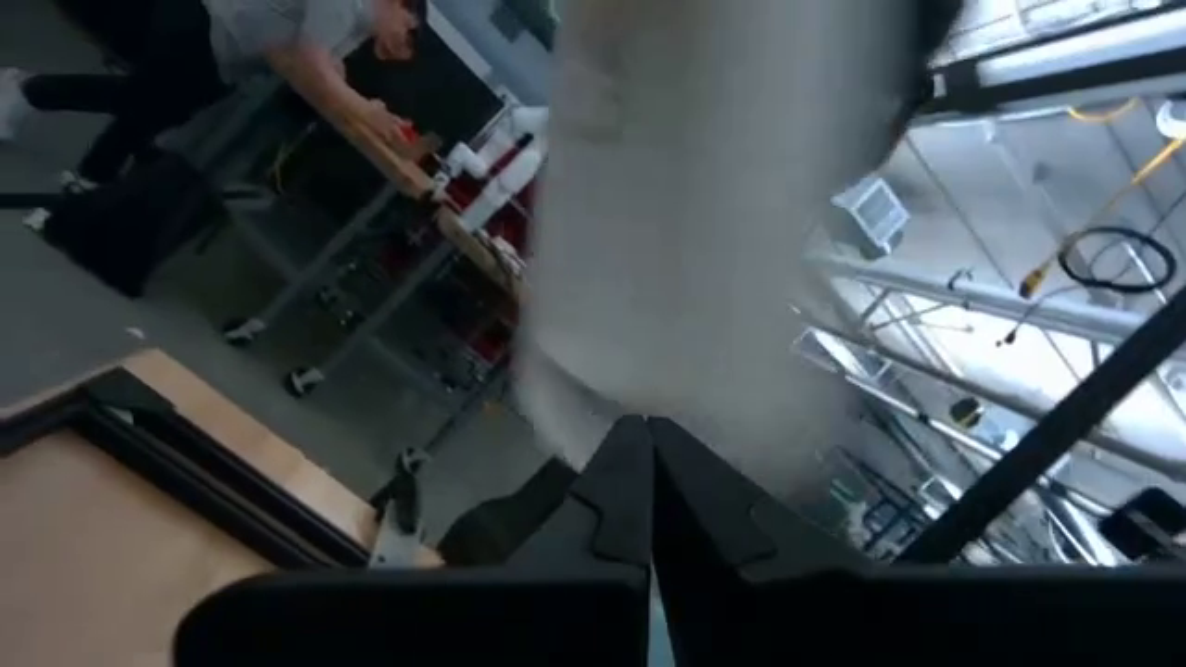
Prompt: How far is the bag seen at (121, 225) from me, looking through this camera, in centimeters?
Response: approx. 204.2 cm

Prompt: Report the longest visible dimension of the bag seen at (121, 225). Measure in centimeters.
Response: approx. 50.1 cm

